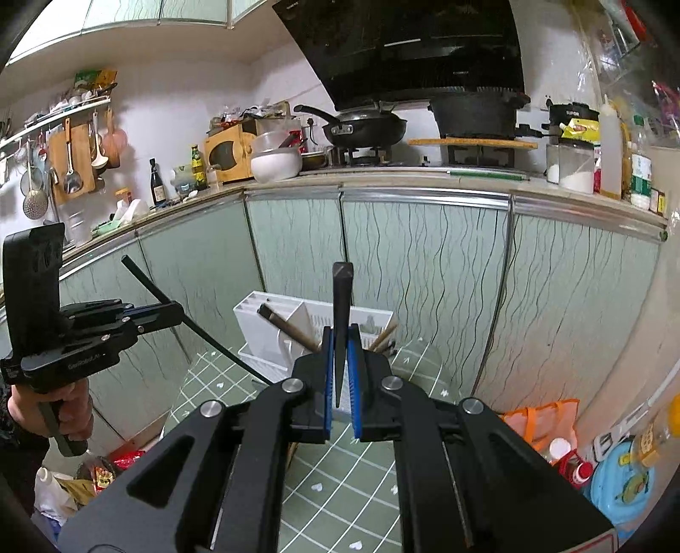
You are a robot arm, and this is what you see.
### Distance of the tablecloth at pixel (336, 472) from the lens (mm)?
around 295 mm

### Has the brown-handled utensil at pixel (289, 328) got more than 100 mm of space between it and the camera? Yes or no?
yes

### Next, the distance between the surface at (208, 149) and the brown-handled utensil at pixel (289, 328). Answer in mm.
around 1367 mm

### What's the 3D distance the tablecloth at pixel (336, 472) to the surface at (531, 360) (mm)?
around 569 mm

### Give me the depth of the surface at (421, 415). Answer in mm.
around 64 mm

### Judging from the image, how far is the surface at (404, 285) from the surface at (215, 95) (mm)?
around 1523 mm

